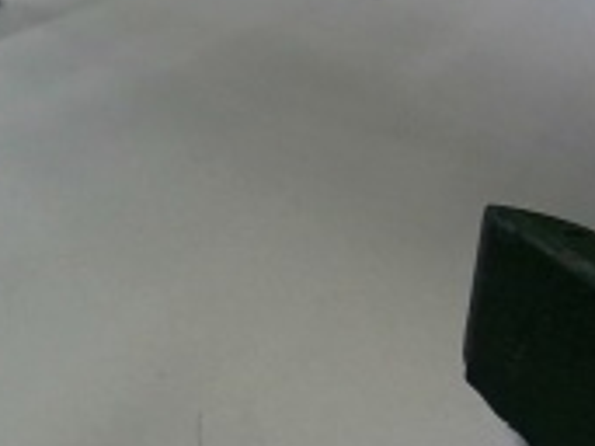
proximity winner the surface at (513, 395) vs the surface at (71, 40): The surface at (513, 395)
closer to viewer the surface at (492, 60) vs the surface at (53, 43): The surface at (53, 43)
proximity winner the surface at (558, 385) vs the surface at (332, 54): The surface at (558, 385)
distance from camera to the surface at (332, 88): 35 centimeters
Distance (the surface at (332, 54), the surface at (513, 395)): 29 centimeters
